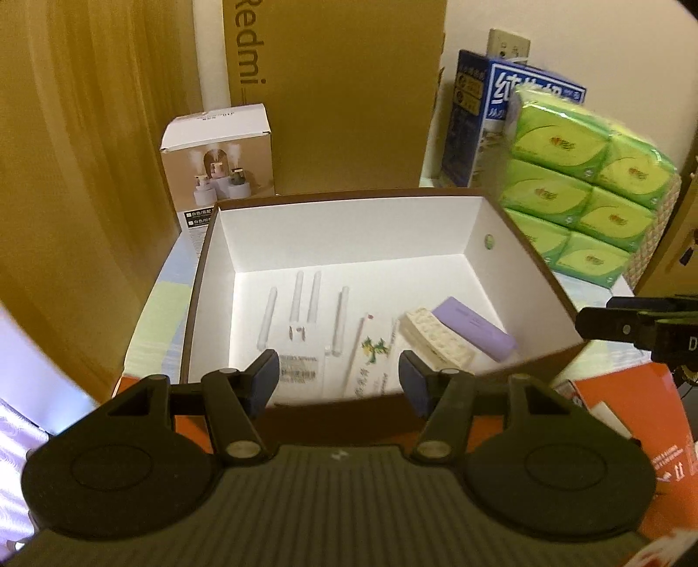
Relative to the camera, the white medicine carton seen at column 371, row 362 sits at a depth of 31.5 cm.
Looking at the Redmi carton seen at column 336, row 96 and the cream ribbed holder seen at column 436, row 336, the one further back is the Redmi carton.
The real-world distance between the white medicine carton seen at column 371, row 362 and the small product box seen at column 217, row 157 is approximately 27.9 cm.
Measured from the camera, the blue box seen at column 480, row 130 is 41.9 cm away.
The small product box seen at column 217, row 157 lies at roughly 33.6 cm from the camera.
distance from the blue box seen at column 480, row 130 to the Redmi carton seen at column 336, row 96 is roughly 21.8 cm
